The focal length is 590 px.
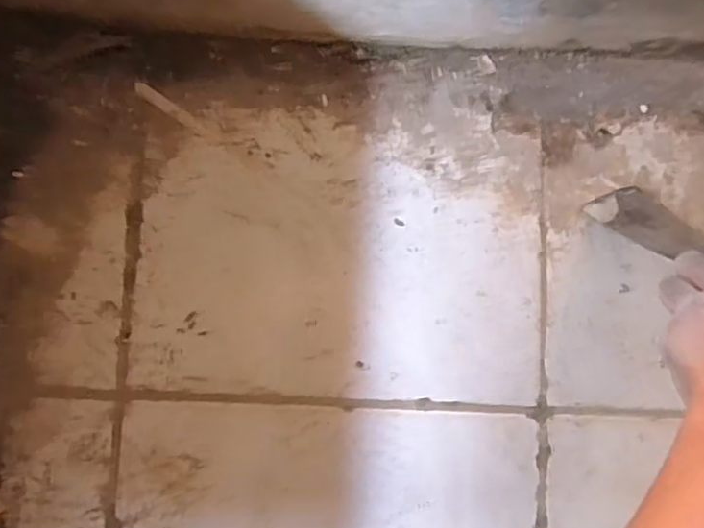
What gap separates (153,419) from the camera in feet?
1.326

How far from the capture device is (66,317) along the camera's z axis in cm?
40.5

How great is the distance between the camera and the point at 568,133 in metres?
0.466

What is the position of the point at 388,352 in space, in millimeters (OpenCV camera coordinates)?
(27, 65, 431)

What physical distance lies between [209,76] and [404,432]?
0.969 feet

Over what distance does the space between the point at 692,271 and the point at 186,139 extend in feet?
1.132

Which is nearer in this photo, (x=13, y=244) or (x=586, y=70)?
(x=13, y=244)

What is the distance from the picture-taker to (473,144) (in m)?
0.456

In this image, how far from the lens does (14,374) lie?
0.402 m

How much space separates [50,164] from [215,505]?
0.265 m

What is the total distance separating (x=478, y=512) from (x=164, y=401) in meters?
0.233

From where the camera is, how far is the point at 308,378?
1.370 feet

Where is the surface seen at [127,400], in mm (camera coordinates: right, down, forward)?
(-156, 95, 405)

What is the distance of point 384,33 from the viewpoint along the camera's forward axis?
1.426 ft

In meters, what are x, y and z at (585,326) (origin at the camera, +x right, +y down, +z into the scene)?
(0.177, 0.048, 0.450)

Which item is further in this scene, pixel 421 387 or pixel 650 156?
pixel 650 156

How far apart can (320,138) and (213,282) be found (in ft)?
0.434

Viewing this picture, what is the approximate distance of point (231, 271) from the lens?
1.378ft

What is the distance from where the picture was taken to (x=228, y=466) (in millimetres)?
402

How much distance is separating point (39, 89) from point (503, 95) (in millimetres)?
340
